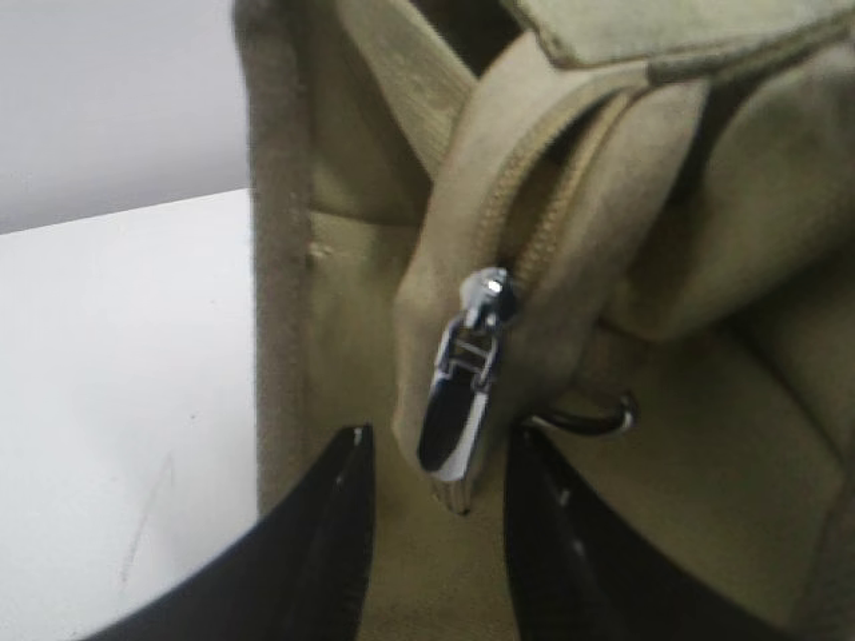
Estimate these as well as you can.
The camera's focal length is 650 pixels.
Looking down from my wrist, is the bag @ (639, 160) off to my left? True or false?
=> false
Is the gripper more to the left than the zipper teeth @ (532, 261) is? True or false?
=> true
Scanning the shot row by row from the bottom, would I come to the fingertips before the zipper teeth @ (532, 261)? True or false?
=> true
